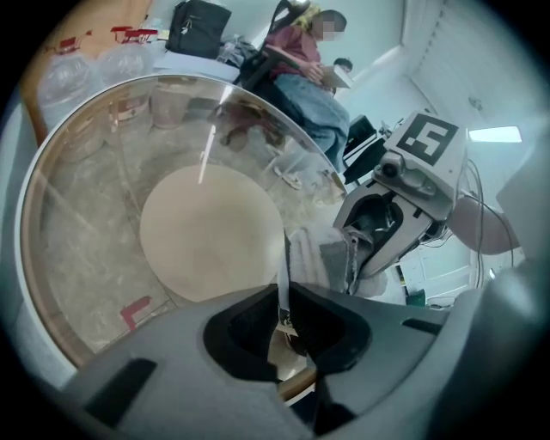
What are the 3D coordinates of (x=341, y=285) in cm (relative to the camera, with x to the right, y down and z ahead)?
(5.4, 5.8, 9.9)

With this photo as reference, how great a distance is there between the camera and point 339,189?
0.43 meters

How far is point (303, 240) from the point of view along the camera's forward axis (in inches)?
4.22

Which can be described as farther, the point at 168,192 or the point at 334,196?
the point at 334,196

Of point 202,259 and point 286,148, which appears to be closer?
point 202,259

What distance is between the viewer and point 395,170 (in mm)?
110

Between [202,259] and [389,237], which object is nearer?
[389,237]

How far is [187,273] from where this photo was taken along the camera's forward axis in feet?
0.89

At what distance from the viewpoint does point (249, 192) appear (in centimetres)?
49.3

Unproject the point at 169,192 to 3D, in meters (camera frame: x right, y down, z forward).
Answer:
(-0.318, -0.077, 0.307)

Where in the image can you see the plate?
(282, 278)

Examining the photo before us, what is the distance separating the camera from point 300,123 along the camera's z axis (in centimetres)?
73.7

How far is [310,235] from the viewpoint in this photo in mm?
106

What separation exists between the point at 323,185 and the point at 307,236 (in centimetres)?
42.5

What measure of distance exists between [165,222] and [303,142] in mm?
510

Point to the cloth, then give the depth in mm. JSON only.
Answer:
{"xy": [322, 257], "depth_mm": 95}

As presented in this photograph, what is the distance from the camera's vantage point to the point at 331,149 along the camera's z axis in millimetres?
846

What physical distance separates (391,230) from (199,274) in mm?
392

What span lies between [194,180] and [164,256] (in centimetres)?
25.0
